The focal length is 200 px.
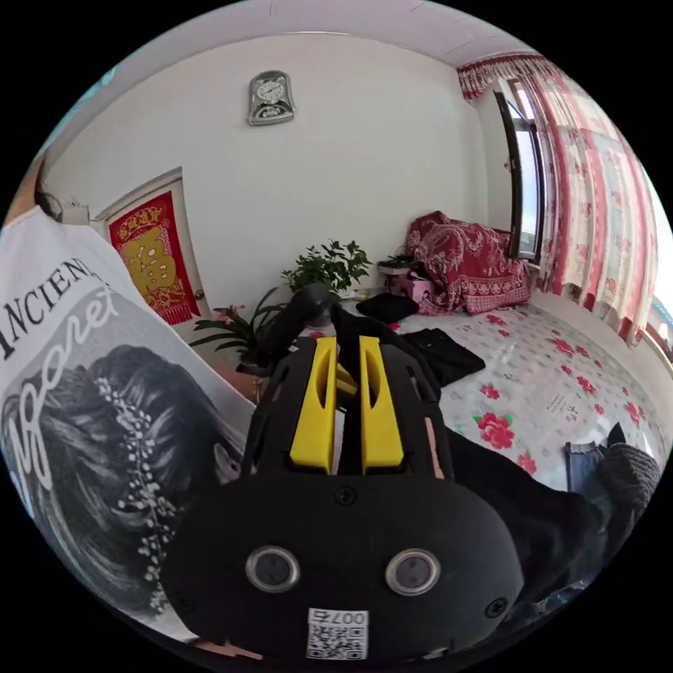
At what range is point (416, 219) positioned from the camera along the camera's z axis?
4.128 ft

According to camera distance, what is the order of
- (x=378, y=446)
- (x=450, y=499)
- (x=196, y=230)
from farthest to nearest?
1. (x=196, y=230)
2. (x=378, y=446)
3. (x=450, y=499)

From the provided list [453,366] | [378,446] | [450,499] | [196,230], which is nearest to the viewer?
[450,499]

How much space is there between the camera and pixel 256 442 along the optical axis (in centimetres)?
6.3

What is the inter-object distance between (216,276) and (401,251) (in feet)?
4.439

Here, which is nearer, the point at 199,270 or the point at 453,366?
the point at 453,366

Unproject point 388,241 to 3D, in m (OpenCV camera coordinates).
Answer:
(0.376, -0.764, 1.322)

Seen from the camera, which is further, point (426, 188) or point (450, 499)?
point (426, 188)

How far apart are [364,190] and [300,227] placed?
1.714ft

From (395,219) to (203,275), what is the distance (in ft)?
4.631

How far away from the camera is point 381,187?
1.120m

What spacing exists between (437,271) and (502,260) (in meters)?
0.632

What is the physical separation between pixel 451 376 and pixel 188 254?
164.9 centimetres

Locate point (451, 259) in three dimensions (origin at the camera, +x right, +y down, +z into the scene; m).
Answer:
(0.684, -0.510, 0.999)

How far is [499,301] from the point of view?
118.9 centimetres

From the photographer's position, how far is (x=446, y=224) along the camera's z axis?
3.572ft

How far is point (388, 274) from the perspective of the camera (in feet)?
4.497

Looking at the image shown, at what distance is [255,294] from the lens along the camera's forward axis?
49.74 inches

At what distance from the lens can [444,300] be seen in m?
1.134

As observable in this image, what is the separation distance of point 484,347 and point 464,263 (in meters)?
0.559

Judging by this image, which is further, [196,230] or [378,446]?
[196,230]

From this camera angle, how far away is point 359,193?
3.657 ft

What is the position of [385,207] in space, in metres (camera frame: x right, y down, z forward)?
(0.344, -0.982, 1.199)
